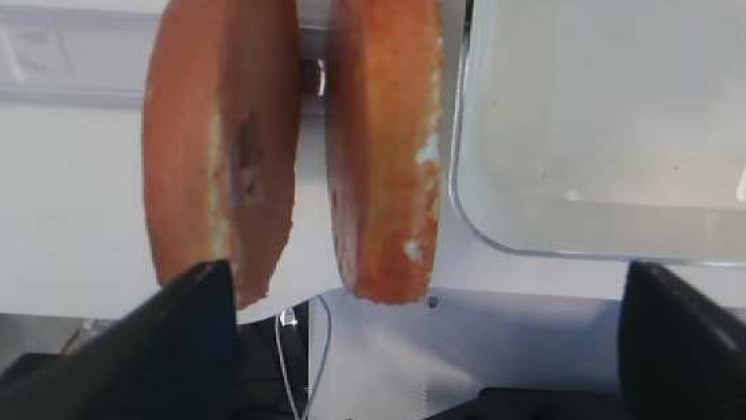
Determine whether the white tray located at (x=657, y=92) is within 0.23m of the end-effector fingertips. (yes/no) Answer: yes
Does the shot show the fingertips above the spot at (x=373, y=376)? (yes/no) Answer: yes
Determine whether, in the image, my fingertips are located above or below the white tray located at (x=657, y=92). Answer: below
